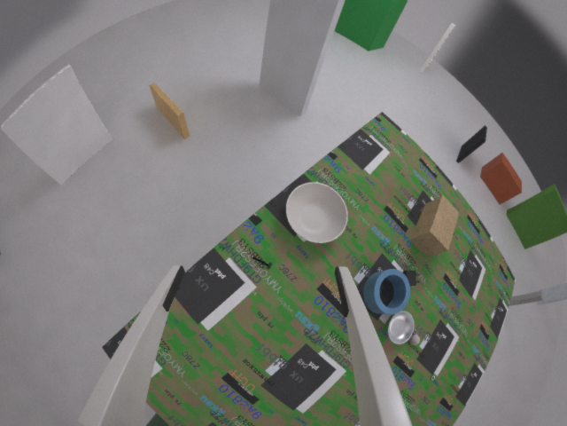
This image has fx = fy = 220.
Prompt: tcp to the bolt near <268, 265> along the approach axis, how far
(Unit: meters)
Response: About 0.219 meters

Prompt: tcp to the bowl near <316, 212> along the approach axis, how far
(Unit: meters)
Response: About 0.337 meters

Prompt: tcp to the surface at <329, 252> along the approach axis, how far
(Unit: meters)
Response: About 0.268 meters

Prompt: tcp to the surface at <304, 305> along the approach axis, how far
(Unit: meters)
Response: About 0.170 meters

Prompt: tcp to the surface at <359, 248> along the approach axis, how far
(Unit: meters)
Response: About 0.283 meters

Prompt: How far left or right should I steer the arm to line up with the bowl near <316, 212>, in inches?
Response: 3.7 inches right

